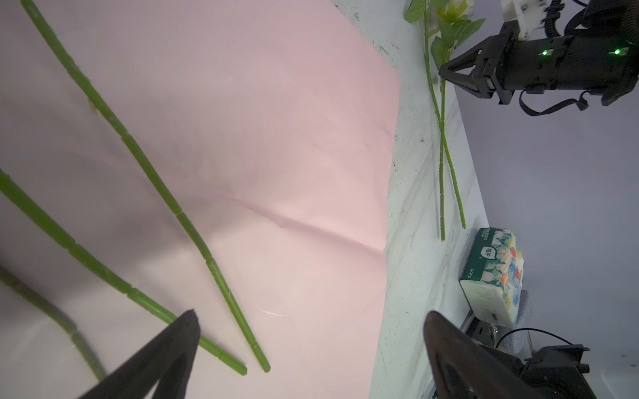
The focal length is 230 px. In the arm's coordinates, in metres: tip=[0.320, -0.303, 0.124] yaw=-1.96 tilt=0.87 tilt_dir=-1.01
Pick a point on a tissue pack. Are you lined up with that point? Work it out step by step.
Tissue pack: pixel (494, 273)
Spot straight below the gripper: (237, 289)
Error right in the image ~ 0.410 m
Error up in the image ~ -0.011 m (measured in the arm's xy plane; from this camera angle, the point appears above the landing spot)
Image right, in the arm's axes = (cos(yaw), sin(yaw)) = (cos(-1.96), sin(-1.96)) = (-0.379, -0.925)
Image up, in the arm's axes = (-sin(yaw), cos(yaw)) = (0.925, -0.379)
Move = error right * image right + error up * image up = 0.410 * (-0.379, -0.925) + (-0.011) * (0.925, -0.379) = (-0.166, -0.375) m
Target = tip + move = (0.320, -0.303) + (-0.166, -0.375) = (0.154, -0.678) m
Length of the move = sqrt((-0.166)**2 + (-0.375)**2) = 0.410 m
Lined up (within 0.02 m)? 0.410 >= 0.02, so no
